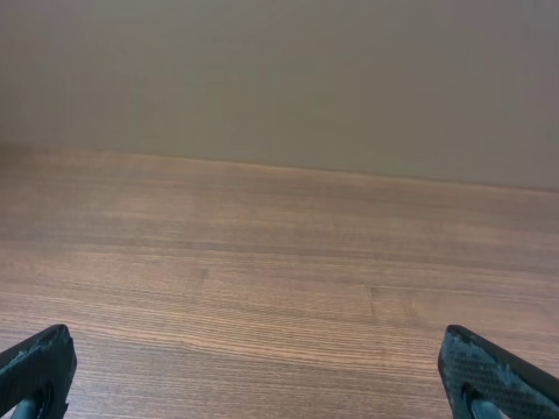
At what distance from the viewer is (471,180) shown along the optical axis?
2.062 feet

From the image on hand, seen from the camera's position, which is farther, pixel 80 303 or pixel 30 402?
pixel 80 303

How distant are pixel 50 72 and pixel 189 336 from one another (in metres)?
0.496

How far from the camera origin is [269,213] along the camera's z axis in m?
0.491

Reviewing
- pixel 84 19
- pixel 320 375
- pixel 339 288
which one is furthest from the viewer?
pixel 84 19

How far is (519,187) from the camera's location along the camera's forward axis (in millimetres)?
629

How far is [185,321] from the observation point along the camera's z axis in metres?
0.321

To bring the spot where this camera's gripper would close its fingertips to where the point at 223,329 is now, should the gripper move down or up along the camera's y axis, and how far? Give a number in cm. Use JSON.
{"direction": "down", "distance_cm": 6.8}

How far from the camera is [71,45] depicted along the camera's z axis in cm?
54.1

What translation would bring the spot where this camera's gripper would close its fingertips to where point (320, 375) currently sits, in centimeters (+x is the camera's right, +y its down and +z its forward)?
(3.7, 9.2, 19.2)

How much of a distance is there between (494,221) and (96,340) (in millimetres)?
503

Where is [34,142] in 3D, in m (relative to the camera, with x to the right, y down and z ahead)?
(-0.424, -0.116, 0.628)

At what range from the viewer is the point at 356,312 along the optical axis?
349mm

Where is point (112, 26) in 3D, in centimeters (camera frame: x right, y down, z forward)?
(-23.9, -26.3, 52.6)

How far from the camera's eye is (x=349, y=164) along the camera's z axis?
2.044 ft

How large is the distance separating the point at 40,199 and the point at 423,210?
20.27 inches

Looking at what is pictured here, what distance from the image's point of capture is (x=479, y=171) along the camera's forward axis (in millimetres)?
619

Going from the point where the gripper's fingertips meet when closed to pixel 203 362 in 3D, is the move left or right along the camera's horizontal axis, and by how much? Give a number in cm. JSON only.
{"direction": "left", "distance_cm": 5.3}

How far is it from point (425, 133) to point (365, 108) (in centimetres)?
10.3

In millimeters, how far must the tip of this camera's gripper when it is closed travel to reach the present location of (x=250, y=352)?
220

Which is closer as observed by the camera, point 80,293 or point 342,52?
point 80,293

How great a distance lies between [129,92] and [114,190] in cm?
16.9

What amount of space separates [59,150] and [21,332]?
1.346ft

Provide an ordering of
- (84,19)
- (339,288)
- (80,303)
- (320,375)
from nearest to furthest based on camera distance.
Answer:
(320,375), (80,303), (339,288), (84,19)

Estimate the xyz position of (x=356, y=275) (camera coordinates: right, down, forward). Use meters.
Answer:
(0.080, 0.068, 0.397)

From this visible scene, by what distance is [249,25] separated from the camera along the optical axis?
0.517 m

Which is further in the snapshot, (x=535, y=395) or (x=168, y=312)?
(x=168, y=312)
